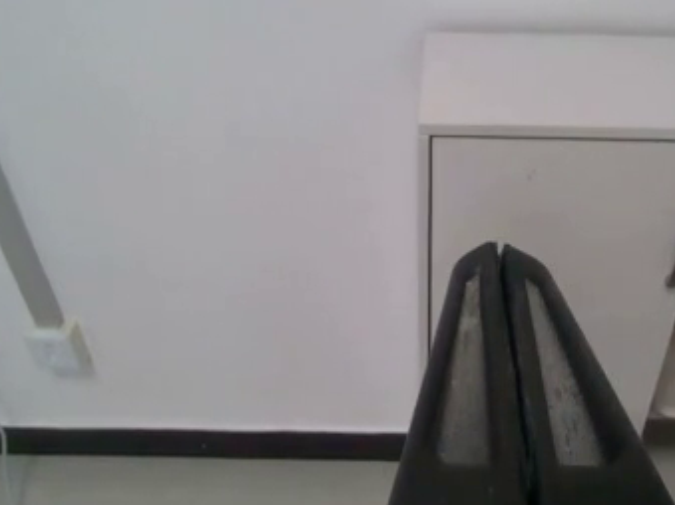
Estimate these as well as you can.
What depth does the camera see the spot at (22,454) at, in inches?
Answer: 44.3 in
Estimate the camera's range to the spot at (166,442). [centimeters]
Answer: 106.8 cm
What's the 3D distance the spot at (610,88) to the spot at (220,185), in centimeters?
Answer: 47.3 cm
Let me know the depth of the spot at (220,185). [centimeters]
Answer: 81.5 cm
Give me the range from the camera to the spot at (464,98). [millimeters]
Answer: 496 mm
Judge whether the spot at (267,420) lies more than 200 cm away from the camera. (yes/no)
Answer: no
